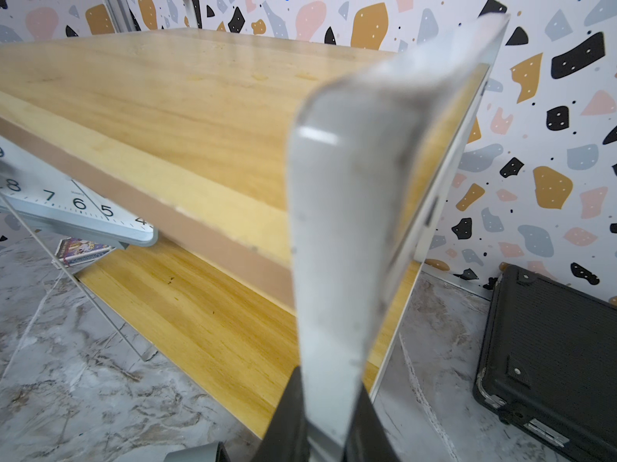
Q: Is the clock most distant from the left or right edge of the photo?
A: Right.
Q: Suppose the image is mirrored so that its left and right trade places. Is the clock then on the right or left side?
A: Right.
